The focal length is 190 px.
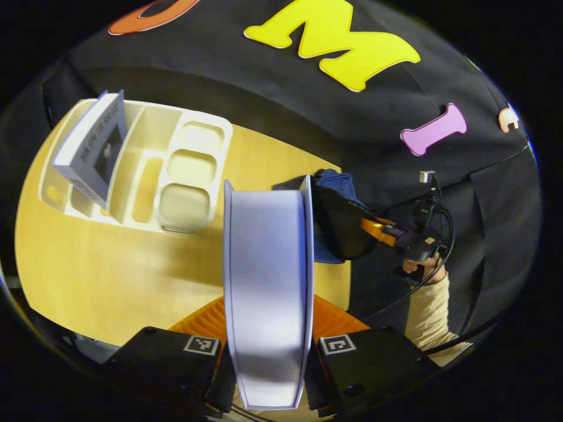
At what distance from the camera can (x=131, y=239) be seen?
0.970ft

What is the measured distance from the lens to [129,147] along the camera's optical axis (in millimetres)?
250

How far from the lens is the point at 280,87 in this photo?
1.188 feet

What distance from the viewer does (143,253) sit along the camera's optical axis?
12.00 inches

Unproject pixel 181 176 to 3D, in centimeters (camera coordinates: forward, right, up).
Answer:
(26.2, -15.9, 6.3)

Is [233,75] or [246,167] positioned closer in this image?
[233,75]

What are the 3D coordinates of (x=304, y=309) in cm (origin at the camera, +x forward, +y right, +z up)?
(7.8, 1.2, -5.4)

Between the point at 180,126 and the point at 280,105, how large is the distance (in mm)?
288

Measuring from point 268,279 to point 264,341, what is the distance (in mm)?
40

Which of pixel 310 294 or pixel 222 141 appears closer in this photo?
pixel 310 294

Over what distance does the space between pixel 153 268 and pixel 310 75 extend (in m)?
0.606

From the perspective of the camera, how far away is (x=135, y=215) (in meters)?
0.318

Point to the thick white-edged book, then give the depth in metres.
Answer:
(268, 281), 0.081 metres

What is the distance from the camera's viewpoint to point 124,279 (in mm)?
257

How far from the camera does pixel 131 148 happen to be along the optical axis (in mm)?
258

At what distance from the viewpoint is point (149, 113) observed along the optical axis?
0.756 feet

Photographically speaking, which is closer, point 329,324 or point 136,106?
point 329,324

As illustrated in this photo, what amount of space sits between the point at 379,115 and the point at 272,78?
0.334 metres
